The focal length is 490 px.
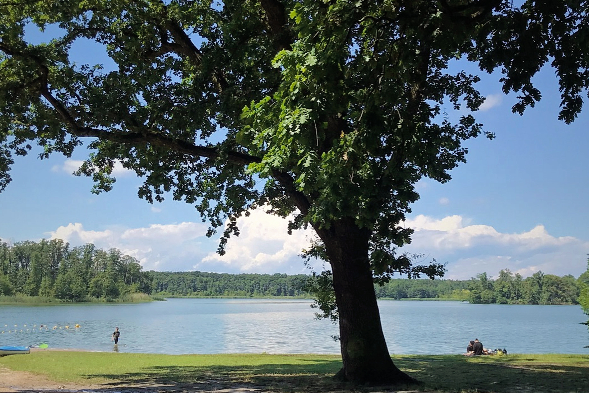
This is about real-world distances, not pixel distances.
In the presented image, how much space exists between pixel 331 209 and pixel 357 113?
1.62 metres

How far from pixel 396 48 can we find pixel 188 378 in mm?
9642

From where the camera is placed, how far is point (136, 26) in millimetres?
12202

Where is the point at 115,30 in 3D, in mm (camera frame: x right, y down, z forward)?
(-4516, -4170, 12338)

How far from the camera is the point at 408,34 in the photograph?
735 centimetres

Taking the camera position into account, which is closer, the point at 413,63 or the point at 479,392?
the point at 413,63

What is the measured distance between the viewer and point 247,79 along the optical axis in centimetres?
1211

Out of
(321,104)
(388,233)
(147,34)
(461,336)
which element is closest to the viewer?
(321,104)

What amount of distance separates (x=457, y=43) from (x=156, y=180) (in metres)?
9.05

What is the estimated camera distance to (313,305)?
55.9 feet

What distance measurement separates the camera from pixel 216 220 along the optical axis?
16.1 meters

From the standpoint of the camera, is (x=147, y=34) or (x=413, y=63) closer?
(x=413, y=63)

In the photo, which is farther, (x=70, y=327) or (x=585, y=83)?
(x=70, y=327)

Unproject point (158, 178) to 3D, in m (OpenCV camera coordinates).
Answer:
(-3.83, -0.51, 13.84)

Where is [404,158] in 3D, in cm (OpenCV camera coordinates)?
(195, -66, 868)

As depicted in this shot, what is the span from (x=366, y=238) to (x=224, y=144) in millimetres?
4220

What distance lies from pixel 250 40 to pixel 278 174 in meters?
3.32

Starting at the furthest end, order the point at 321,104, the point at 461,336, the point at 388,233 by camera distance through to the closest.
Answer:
the point at 461,336 > the point at 388,233 > the point at 321,104

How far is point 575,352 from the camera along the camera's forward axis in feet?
112

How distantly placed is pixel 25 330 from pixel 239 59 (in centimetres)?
4072

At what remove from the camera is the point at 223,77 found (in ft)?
40.4

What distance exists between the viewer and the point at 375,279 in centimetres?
1341

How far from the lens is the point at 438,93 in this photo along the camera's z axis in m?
12.8
